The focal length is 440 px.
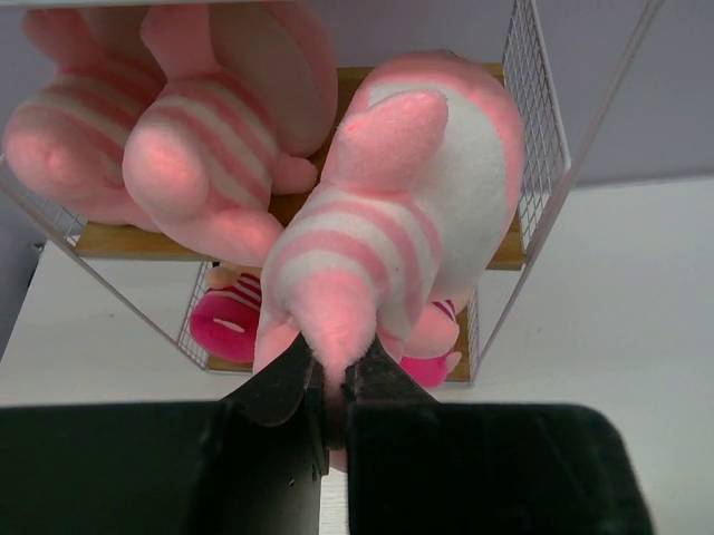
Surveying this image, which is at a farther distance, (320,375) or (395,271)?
(395,271)

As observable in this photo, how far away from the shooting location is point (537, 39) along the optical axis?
244 mm

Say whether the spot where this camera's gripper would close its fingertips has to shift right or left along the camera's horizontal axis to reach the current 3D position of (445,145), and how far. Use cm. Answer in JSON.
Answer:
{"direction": "right", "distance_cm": 3.5}

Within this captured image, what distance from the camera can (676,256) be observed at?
1.705 ft

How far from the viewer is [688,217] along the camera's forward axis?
546 mm

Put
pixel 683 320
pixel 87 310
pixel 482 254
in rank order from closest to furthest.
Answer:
pixel 482 254 < pixel 683 320 < pixel 87 310

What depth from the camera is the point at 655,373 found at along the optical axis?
0.453 m

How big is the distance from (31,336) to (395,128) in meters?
0.601

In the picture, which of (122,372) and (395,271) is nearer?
(395,271)

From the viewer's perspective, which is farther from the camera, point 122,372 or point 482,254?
point 122,372

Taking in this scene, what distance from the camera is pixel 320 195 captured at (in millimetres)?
150

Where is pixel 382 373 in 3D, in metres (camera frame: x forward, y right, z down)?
(0.091, 0.005, 0.021)

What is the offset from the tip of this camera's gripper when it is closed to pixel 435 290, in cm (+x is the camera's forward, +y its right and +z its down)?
(3.3, 3.7, -0.9)

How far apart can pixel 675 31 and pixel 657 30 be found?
0.058ft

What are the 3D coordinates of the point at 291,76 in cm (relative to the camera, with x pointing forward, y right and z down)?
(24.4, -3.8, -11.1)

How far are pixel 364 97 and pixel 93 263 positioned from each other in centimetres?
56.9

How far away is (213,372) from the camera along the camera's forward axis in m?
0.497

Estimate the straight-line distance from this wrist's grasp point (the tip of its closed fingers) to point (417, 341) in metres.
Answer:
0.048

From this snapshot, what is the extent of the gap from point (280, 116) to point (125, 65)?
0.318 ft

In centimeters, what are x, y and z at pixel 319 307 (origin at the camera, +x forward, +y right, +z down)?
(11.4, -1.1, 0.9)

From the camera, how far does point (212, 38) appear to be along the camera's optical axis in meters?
0.216

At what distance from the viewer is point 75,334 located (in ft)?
1.765

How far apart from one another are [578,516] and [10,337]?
2.347 feet

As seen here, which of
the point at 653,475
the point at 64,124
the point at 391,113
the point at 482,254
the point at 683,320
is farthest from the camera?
the point at 683,320

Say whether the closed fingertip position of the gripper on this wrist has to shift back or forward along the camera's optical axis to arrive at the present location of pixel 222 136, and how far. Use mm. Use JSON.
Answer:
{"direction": "forward", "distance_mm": 58}

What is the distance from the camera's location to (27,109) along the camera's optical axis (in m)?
0.221

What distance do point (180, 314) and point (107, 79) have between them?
0.346 m
